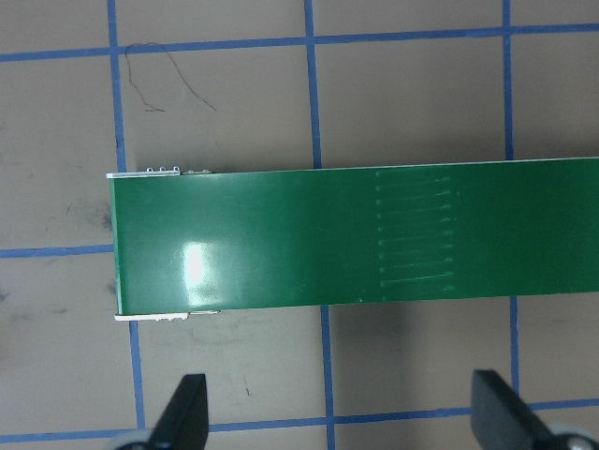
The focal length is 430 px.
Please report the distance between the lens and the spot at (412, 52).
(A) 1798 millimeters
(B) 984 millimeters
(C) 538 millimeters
C
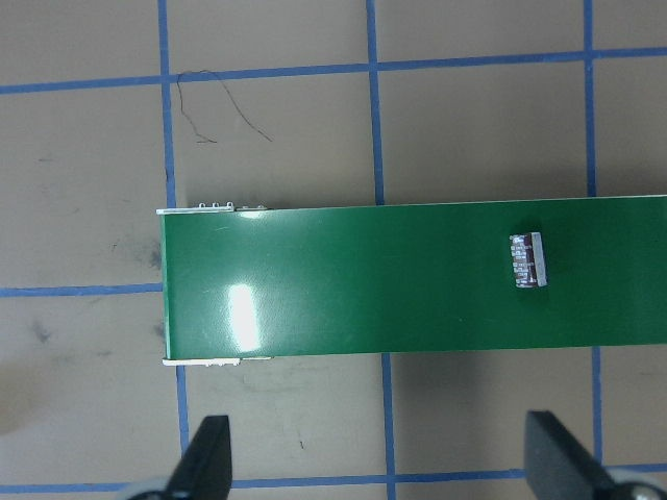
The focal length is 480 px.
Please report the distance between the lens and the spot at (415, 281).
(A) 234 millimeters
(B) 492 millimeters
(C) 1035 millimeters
B
